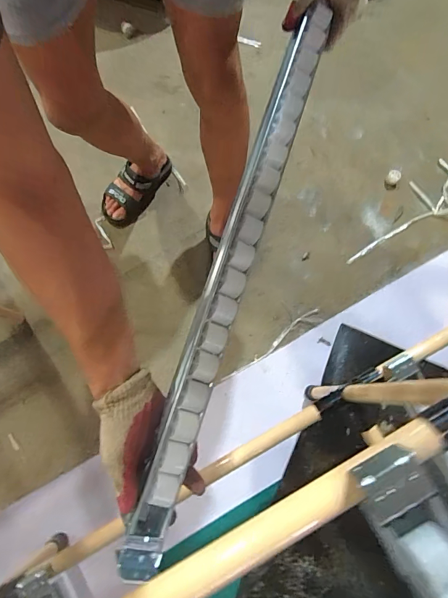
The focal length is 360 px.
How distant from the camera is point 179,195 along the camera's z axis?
1.053m

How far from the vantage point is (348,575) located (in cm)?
77.3

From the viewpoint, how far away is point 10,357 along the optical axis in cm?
93.9

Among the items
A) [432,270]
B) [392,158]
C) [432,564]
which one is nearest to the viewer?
[432,564]

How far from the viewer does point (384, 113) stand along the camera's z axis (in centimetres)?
114.2

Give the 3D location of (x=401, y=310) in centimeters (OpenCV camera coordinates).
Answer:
(45.1, 2.9, 92.2)

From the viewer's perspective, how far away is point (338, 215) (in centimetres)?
104.6

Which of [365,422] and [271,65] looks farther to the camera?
[271,65]

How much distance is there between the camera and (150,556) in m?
0.399

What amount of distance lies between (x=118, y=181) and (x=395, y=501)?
0.964m

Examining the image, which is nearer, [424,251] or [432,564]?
[432,564]

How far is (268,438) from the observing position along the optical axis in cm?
60.7

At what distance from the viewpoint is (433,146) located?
1.105 metres

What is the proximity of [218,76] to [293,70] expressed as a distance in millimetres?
178

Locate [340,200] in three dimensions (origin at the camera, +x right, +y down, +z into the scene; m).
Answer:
(0.341, -0.286, 1.057)

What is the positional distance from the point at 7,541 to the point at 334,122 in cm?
139.2

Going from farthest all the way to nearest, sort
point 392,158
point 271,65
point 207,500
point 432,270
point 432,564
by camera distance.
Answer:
1. point 271,65
2. point 392,158
3. point 432,270
4. point 207,500
5. point 432,564

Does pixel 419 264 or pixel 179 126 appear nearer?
pixel 419 264

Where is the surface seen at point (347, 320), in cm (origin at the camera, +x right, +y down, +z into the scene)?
(32.1, 5.7, 93.8)

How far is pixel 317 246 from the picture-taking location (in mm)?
1020

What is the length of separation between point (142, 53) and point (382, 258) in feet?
2.986

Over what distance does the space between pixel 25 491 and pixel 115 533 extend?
384 millimetres

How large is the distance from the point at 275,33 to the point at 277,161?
1.007 metres
